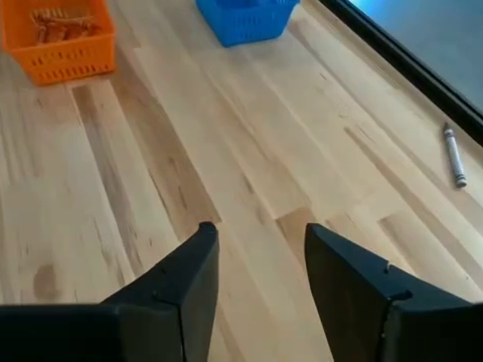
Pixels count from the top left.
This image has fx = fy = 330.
Input: Suppose the arm on whichever side of the frame is closer handles the orange basket @ (76, 58). Is that the right-side arm?
Output: no
Input: What sign is the grey-white crayon @ (450, 141)'s horizontal offset from centre if rightward counts as positive, negative or positive?
Output: positive
Input: On a centred gripper, which side is a bumper pad against the orange basket @ (76, 58) least needed, left or right?
Output: right
